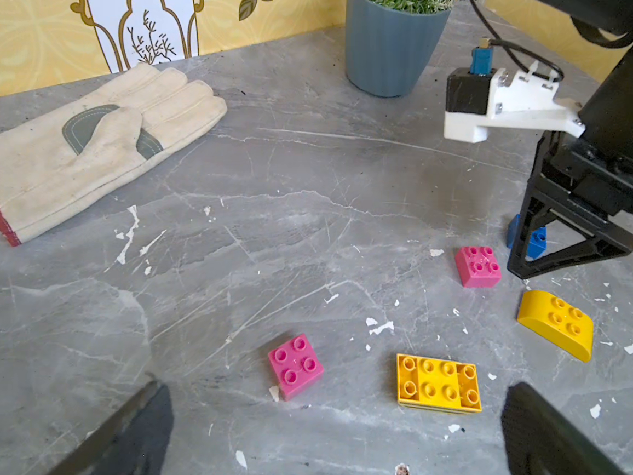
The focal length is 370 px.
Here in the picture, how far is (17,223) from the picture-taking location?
1.060 ft

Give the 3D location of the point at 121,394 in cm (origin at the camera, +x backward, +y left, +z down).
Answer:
(-28.0, 13.7, 10.2)

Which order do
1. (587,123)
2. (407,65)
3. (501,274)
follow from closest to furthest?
(587,123) < (501,274) < (407,65)

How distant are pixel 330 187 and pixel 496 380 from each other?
228 mm

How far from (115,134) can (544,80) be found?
39.6 centimetres

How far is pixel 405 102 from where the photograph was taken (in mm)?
499

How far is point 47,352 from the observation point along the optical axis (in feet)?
0.951

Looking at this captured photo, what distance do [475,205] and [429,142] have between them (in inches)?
4.00

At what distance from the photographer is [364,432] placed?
11.13 inches

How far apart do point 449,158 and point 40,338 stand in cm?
43.5

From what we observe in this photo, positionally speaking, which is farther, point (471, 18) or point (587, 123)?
point (471, 18)

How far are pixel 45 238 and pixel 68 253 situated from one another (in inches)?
1.08

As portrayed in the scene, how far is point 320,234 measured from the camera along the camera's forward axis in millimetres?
367

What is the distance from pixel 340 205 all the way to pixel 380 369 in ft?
0.517

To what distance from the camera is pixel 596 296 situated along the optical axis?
0.361 metres

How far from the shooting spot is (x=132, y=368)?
11.41 inches

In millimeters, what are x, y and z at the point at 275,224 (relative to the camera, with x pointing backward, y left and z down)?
(-369, 40, -15)

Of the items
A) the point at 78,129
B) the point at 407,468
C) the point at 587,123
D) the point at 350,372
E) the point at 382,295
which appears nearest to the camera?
the point at 587,123

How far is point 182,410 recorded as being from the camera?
0.915ft

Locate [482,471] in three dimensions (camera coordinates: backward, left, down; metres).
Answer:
(-0.277, -0.119, 0.154)

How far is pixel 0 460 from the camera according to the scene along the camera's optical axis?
0.838 feet

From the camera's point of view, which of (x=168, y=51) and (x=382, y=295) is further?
(x=168, y=51)

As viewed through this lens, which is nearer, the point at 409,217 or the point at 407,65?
the point at 409,217
